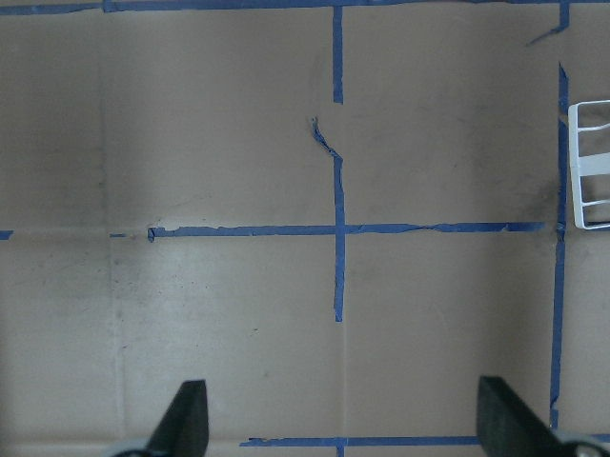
Operator: i need the depth for the point at (x=431, y=390)
Answer in cm. Digits only.
Robot: 48.7
Operator: So how far away from us is the point at (x=270, y=213) in this picture (cm)? Digits only.
Robot: 47.4
Operator: Along the viewing direction, how far away is the point at (x=22, y=350) (cm)? Digits only.
Robot: 48.8
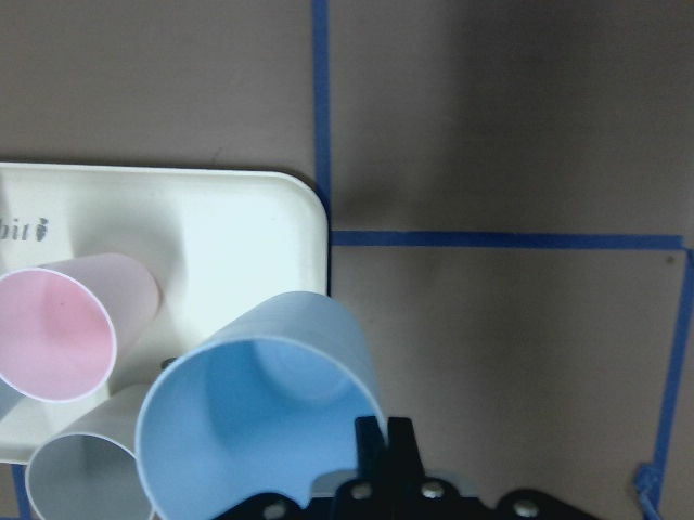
Operator: i need the depth for the point at (x=253, y=419)
Answer in cm. Digits only.
Robot: 20.4
Operator: So how far away from us is the point at (x=197, y=404) in this picture (cm)? Digits only.
Robot: 18.3
Operator: Along the viewing direction, how far away is the point at (x=666, y=423) (cm)? Digits only.
Robot: 34.8
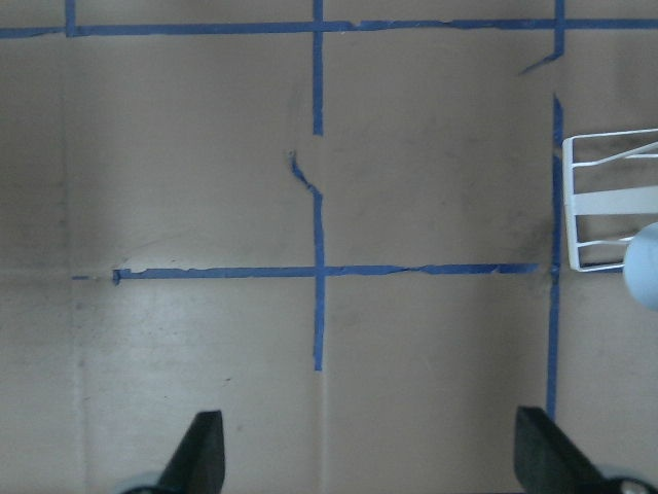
Operator: i need the depth for the point at (x=506, y=397)
Answer in cm. Digits only.
Robot: 48.7
Operator: So how far away from us is the point at (x=467, y=261) in this picture (cm)? Digits only.
Robot: 47.8
Operator: Along the viewing direction, how far away is the point at (x=479, y=288) (cm)? Digits only.
Robot: 47.9
